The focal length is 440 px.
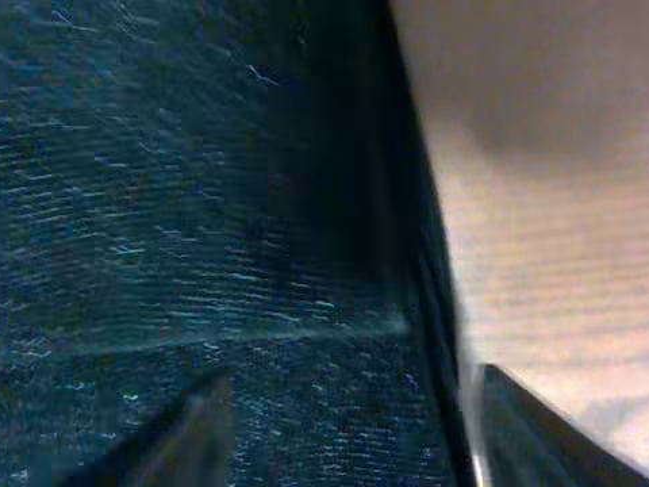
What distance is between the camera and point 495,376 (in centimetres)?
8.2

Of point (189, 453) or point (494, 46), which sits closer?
point (189, 453)

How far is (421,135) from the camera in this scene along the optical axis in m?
0.156

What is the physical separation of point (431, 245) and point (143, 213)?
0.113 metres

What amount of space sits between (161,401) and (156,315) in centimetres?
4.0

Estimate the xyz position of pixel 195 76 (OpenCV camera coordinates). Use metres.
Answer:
(-0.046, -0.060, 0.159)

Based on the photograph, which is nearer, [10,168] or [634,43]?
[634,43]

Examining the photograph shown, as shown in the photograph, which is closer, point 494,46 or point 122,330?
point 494,46

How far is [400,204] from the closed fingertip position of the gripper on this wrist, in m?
0.088

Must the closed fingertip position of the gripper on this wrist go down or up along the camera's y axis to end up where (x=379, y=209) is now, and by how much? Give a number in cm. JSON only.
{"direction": "up", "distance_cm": 4.7}

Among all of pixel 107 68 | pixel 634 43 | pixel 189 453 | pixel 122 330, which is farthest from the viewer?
pixel 122 330

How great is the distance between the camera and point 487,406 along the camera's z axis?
8.6 centimetres

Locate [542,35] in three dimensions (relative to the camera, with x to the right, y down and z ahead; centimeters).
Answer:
(7.4, -7.0, 14.3)

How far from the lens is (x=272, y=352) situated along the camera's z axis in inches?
7.36

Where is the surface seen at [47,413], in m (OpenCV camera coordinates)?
(-0.121, 0.075, 0.199)

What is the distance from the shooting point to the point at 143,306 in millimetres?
183

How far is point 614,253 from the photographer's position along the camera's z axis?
0.160m

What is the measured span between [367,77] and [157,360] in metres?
0.141

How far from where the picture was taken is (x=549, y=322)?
171 millimetres

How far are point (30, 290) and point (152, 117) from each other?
90mm

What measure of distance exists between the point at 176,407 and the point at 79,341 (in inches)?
5.43

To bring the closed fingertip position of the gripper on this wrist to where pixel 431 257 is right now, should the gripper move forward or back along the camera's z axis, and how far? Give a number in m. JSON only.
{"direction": "forward", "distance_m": 0.074}

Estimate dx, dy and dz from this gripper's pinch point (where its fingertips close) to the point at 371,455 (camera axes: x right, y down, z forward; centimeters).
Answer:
(1.6, 6.1, 10.2)

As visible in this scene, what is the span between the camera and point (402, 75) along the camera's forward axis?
0.151 metres

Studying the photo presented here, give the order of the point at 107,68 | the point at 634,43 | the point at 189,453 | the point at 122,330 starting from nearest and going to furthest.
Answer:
the point at 189,453 < the point at 634,43 < the point at 107,68 < the point at 122,330

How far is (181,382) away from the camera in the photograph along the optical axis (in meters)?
0.190

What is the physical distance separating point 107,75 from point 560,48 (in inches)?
6.30
